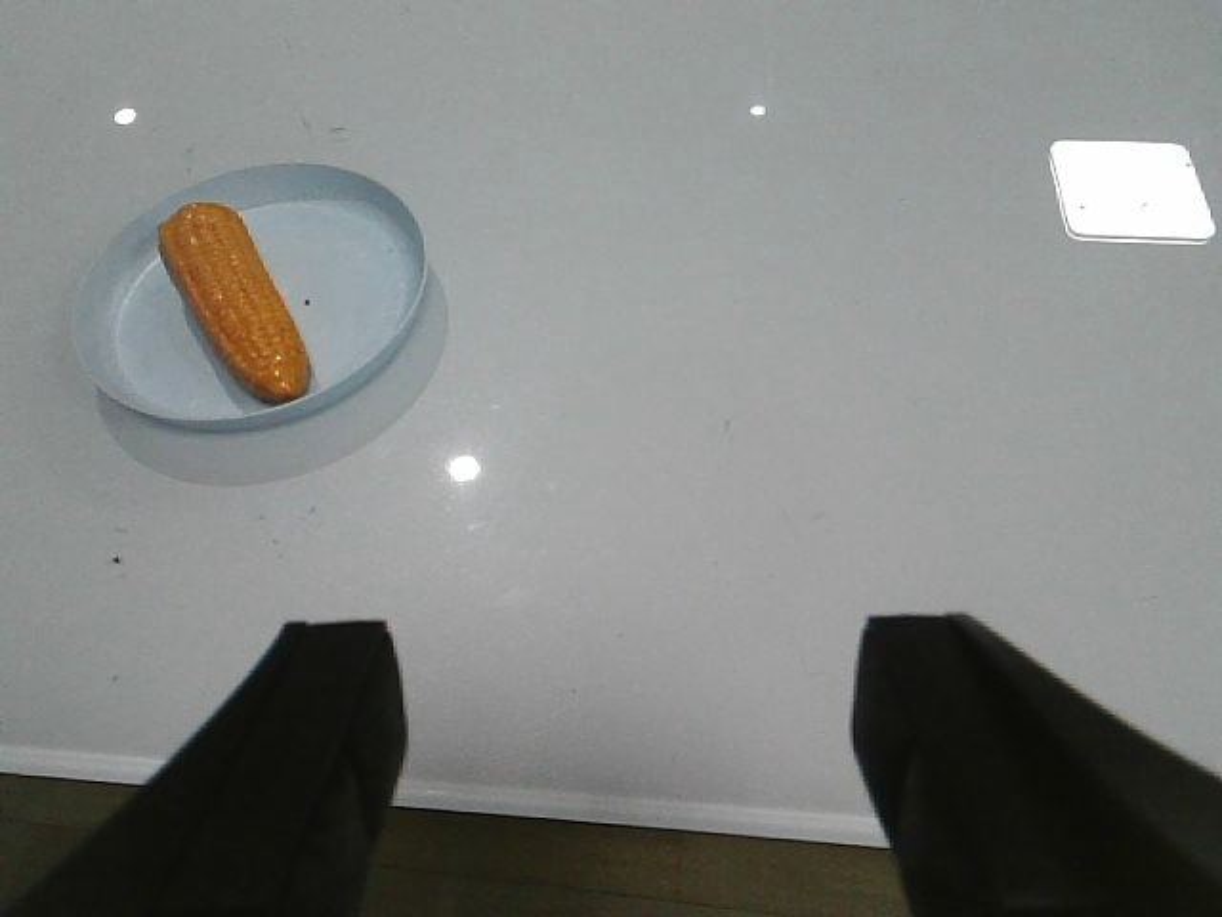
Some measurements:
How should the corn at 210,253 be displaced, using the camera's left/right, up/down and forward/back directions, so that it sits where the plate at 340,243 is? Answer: 0.050 meters right, then 0.017 meters up, then 0.056 meters forward
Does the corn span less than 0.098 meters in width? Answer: yes
